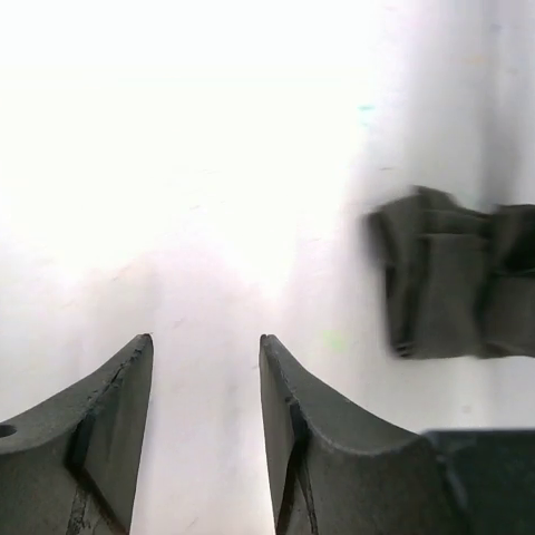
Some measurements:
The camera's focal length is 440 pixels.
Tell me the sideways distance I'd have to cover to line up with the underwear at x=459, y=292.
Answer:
right by 5.7 inches
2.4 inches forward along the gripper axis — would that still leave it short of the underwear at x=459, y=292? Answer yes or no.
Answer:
yes
